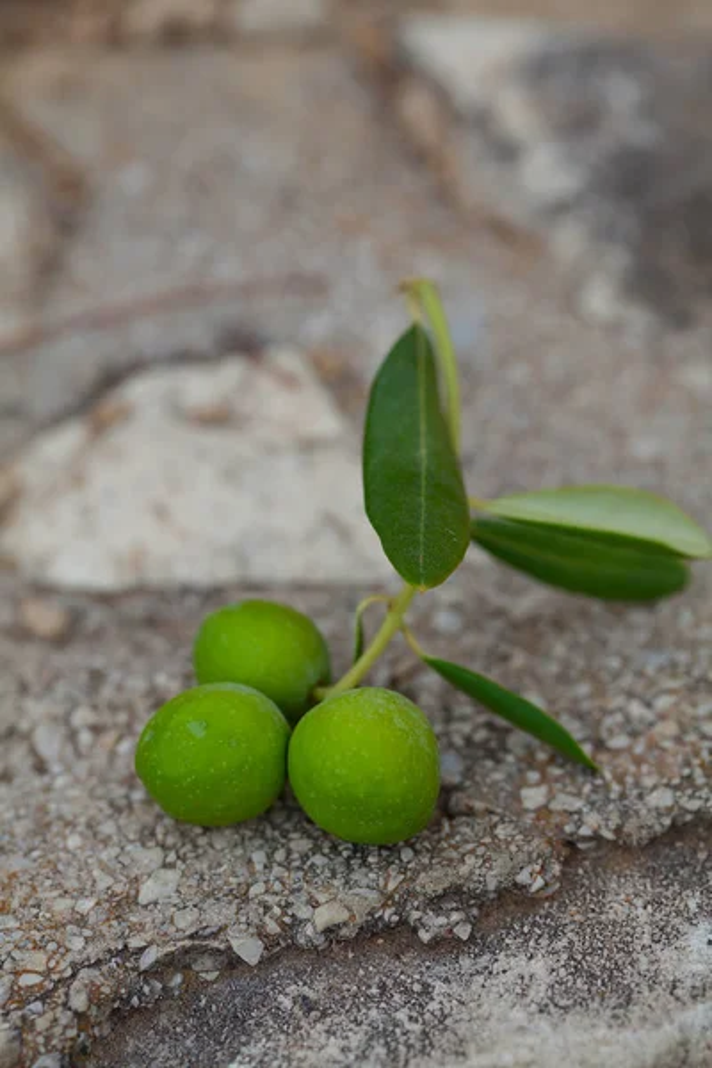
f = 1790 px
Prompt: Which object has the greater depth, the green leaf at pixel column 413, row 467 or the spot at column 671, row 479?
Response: the spot at column 671, row 479

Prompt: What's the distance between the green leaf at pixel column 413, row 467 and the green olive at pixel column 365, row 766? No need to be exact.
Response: 39 mm

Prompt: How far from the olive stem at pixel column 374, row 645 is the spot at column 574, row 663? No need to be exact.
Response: 43 mm

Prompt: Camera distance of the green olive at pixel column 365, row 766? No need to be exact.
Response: 217 mm

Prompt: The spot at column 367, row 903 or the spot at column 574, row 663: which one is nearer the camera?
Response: the spot at column 367, row 903

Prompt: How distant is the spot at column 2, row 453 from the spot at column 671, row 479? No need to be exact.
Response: 118 mm

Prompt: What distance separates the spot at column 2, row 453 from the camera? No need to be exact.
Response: 321 mm

